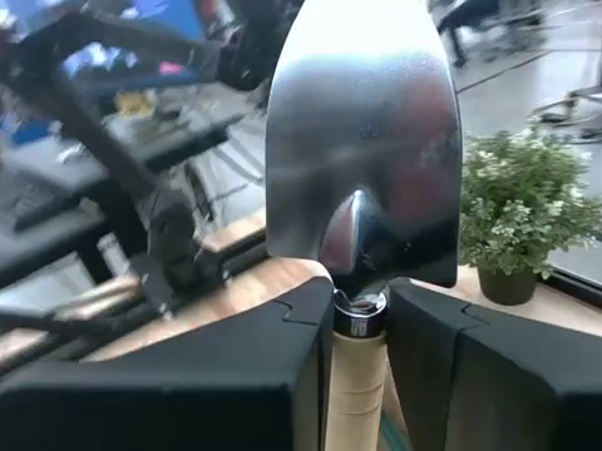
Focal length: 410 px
In this picture, how far from the camera is the trowel at (360, 150) in millimetres? 103
In this picture, how far from the camera is the spot at pixel (33, 58) in millimetres? 488
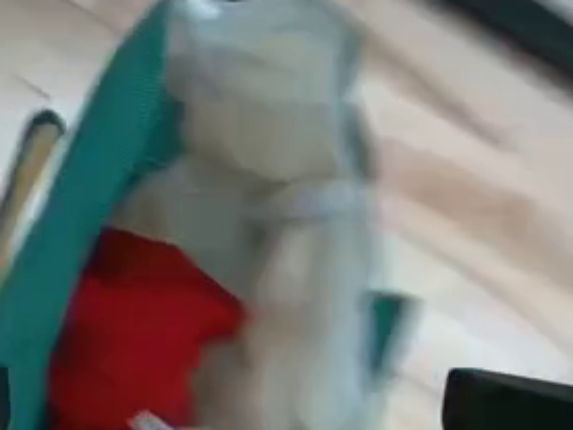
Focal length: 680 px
In this picture, how far from the camera is the spot at pixel (115, 148) in millimetres? 174
In this picture, how far from the camera is the spot at pixel (11, 142) in millimetres? 303
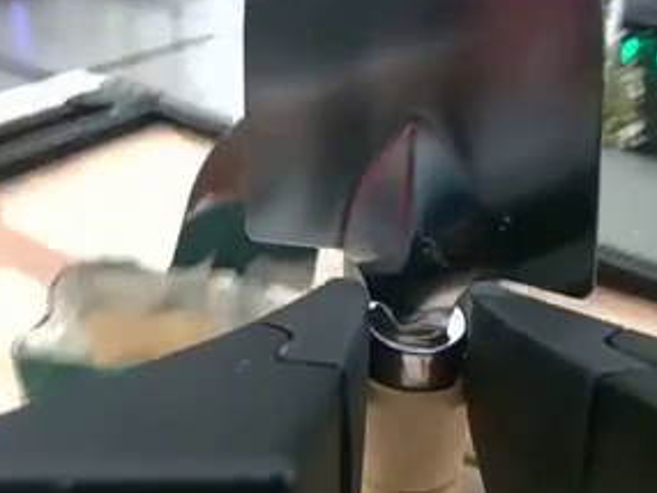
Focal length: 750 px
In this picture, how far from the camera is the trowel at (418, 49) in millimetres? 103
In this picture, how far from the camera is the spot at pixel (637, 420) in millimetres? 55
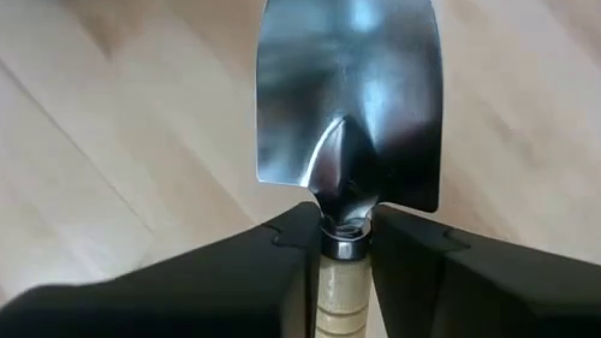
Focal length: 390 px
In this picture, how far from the camera is the spot at pixel (519, 122) in millimetres? 154
In this picture, how far from the camera is the spot at pixel (494, 18) in millimetres? 148
